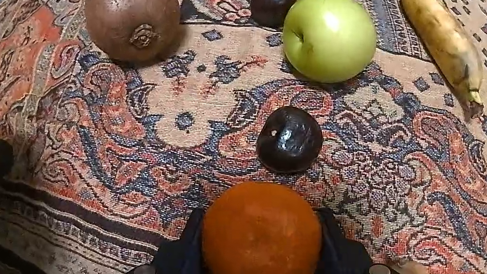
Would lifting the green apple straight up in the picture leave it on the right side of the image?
yes
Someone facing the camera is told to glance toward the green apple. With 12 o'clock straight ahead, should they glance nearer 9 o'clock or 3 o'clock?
9 o'clock
